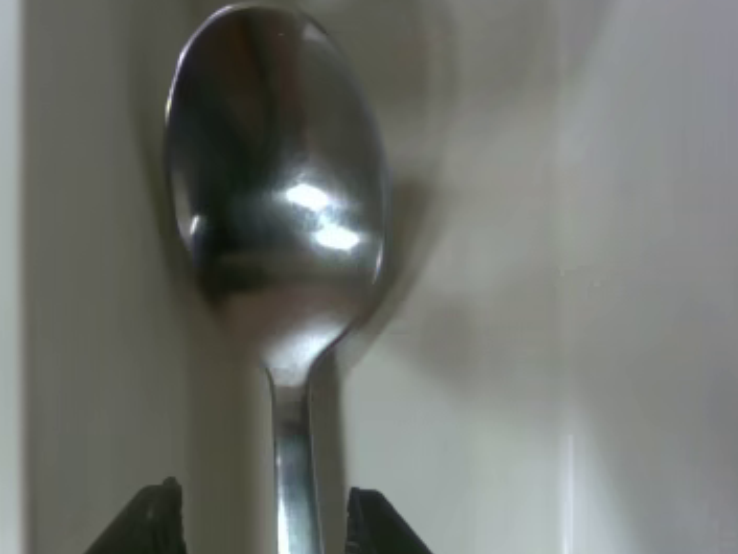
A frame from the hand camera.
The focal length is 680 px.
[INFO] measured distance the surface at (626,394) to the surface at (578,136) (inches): 2
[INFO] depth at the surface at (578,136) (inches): 5
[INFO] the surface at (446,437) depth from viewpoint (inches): 5
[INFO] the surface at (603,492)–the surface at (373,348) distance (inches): 2
